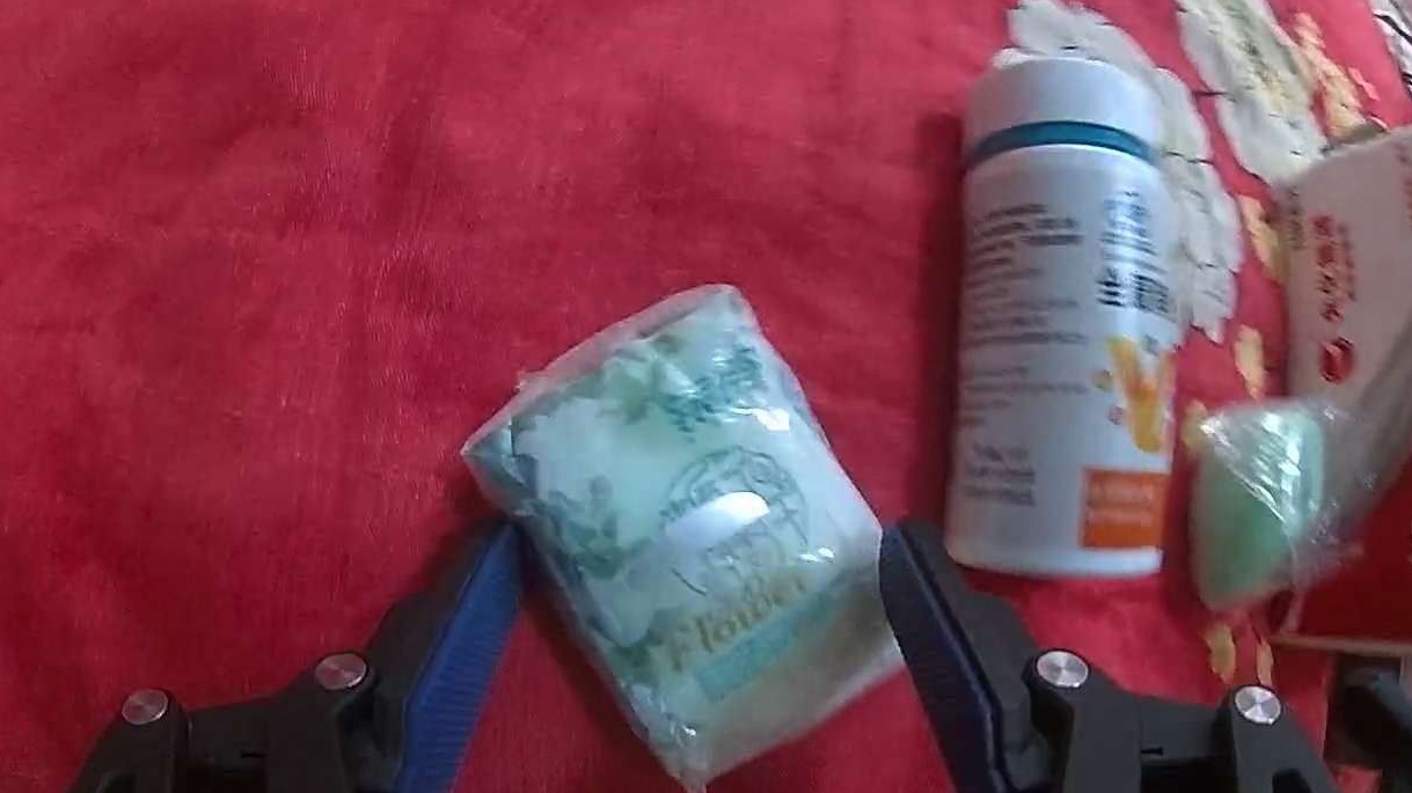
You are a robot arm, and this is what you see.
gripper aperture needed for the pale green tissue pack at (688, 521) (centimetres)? That'd be about 5.3 cm.
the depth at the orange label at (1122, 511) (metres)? 0.116 m.
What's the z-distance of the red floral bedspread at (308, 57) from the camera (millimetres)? Looks like 120 mm.
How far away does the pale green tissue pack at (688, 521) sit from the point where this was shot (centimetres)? About 10.7 cm.
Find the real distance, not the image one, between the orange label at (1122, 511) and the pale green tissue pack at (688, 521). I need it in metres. Somewhere around 0.083 m.
